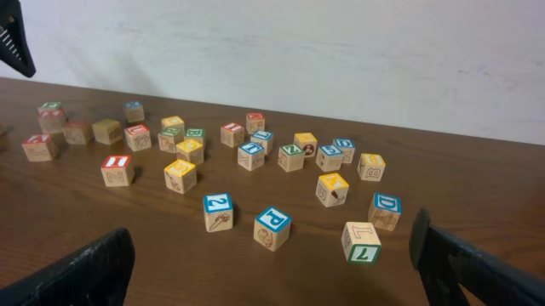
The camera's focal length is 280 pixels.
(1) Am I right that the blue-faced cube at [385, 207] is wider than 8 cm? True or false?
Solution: False
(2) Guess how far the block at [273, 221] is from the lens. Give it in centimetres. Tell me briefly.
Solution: Close to 29.3 cm.
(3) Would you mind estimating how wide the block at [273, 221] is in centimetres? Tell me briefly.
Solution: Looks like 4.2 cm.
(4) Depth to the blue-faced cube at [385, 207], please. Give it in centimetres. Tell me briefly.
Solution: About 32.6 cm.
